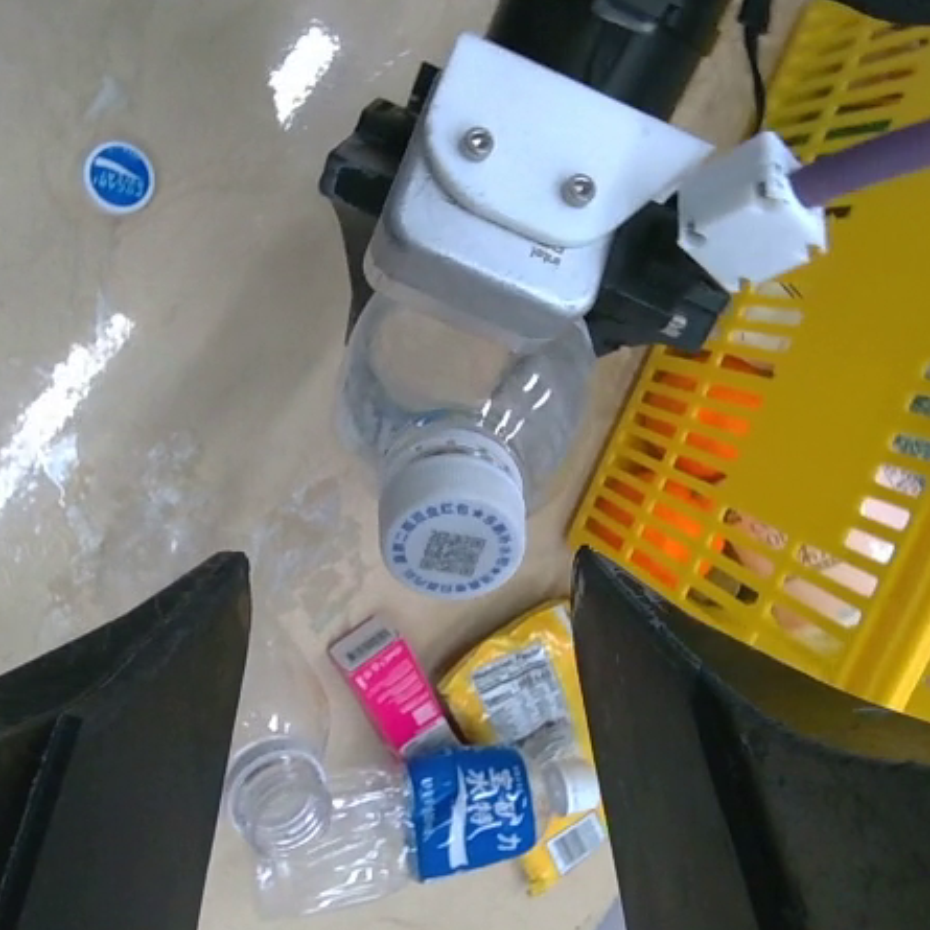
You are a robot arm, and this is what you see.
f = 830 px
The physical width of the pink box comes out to 0.038 metres.
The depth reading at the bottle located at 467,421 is 0.177 metres.
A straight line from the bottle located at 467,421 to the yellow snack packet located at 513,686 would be 0.366 metres long.
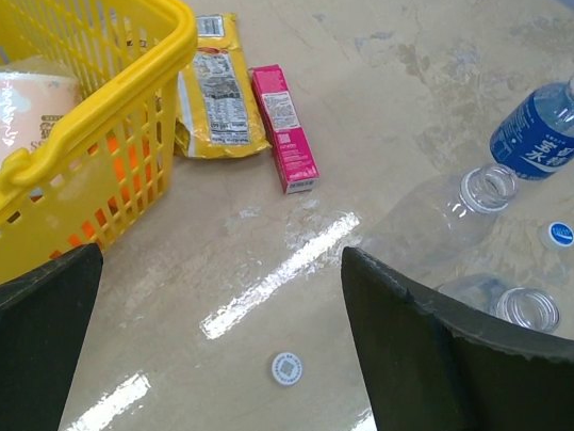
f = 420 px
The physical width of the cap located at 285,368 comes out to 0.029 metres.
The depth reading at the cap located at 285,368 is 0.394 metres.
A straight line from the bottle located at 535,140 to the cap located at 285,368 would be 0.304 metres long.
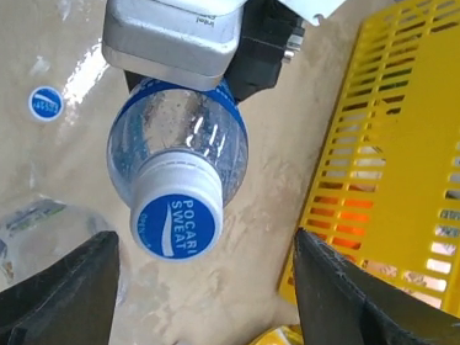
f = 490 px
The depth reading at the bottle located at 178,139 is 0.173 metres.
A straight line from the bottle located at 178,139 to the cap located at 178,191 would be 0.031 metres long.
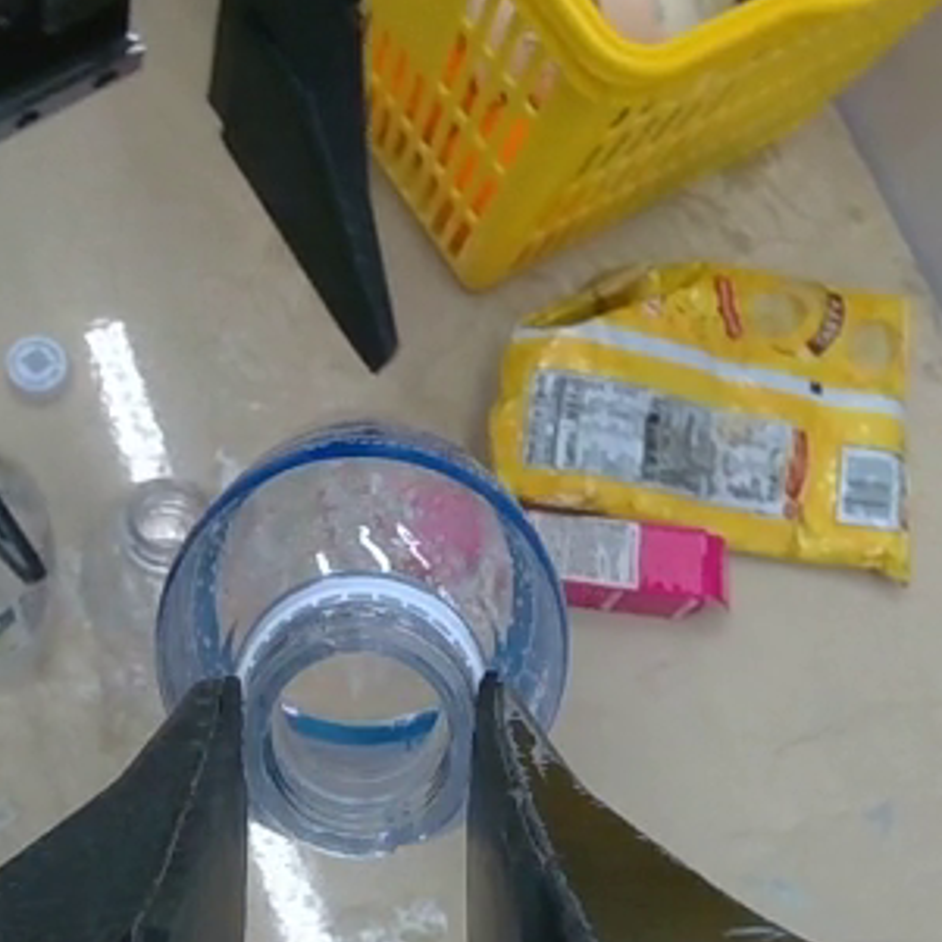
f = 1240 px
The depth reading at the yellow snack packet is 0.637 metres.
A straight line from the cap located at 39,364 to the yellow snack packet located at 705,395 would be 0.338 metres long.
